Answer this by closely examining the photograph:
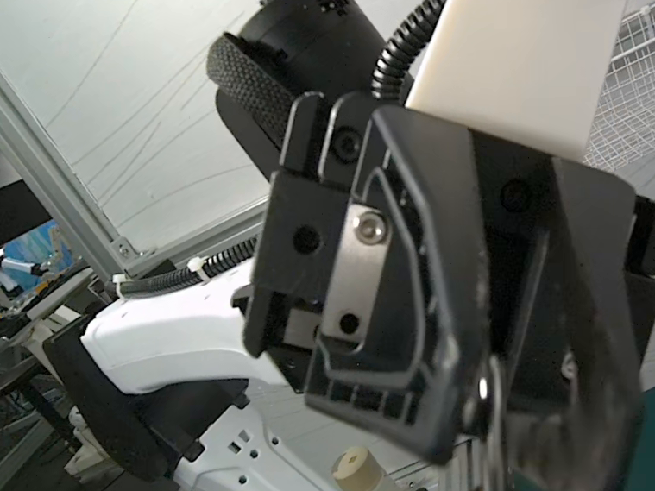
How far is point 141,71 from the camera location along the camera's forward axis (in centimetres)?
69.0

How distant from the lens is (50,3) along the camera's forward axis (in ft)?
2.249

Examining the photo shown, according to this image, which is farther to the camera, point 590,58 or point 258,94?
point 258,94

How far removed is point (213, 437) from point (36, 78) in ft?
1.442

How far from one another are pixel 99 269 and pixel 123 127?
0.513 ft

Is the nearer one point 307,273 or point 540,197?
point 540,197

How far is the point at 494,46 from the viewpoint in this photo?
0.427ft

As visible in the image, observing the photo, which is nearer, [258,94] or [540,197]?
[540,197]

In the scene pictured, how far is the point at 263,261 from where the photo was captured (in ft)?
0.522

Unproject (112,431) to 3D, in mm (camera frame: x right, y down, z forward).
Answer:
(-137, 120, 455)

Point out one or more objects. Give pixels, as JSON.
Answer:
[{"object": "steel shackle", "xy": [494, 447]}]

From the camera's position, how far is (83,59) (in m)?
0.699

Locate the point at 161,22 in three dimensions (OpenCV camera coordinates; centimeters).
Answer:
(-15.4, -21.2, 66.7)

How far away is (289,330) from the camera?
0.525ft

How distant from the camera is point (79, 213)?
74.8 centimetres

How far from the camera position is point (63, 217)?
0.748 meters

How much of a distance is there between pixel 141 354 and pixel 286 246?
0.280 m

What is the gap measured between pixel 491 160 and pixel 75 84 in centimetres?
66.4
